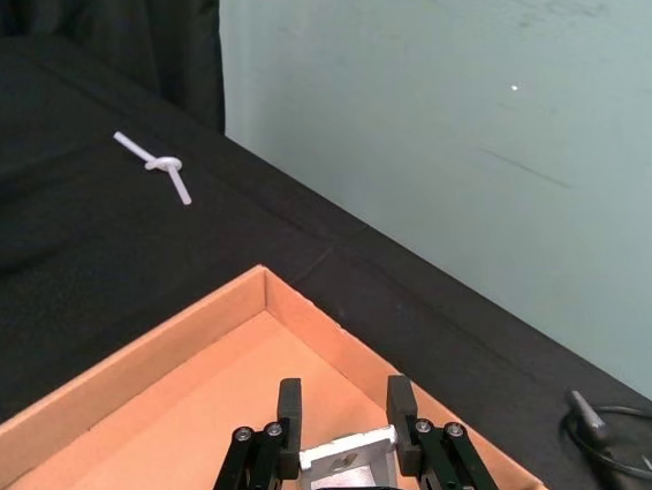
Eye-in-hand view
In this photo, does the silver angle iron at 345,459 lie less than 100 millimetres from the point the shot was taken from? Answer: no
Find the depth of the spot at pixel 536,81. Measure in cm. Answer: approx. 53 centimetres
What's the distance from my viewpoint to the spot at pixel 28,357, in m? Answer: approx. 0.27 metres
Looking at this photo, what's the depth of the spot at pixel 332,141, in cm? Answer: approx. 79 centimetres
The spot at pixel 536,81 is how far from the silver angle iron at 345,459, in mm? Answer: approx. 521 millimetres
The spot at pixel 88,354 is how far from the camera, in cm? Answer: approx. 28 centimetres
